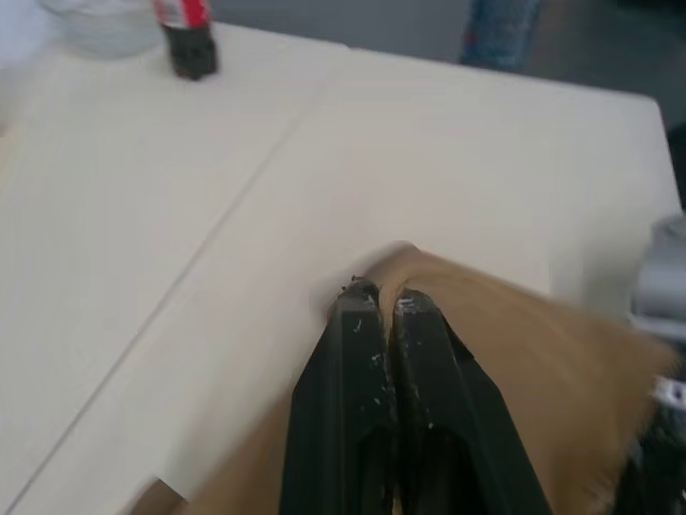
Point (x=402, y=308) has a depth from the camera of 0.081m.
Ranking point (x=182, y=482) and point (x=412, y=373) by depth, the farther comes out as point (x=182, y=482).
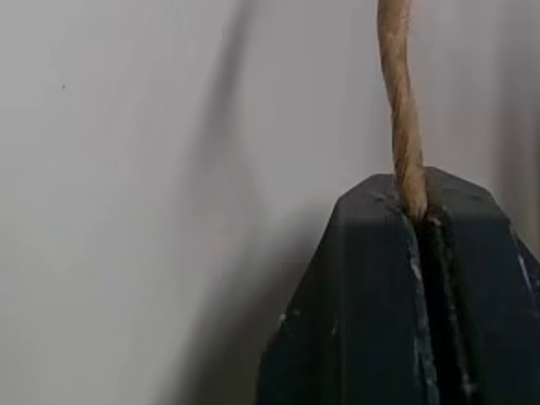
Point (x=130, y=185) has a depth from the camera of 0.089m.
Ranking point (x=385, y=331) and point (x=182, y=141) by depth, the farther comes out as point (x=182, y=141).
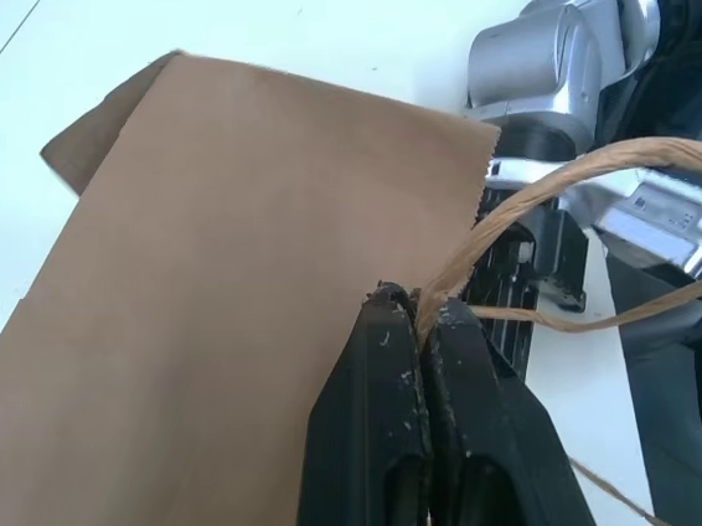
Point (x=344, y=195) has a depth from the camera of 0.133m.
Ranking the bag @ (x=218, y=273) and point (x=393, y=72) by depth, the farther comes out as point (x=393, y=72).
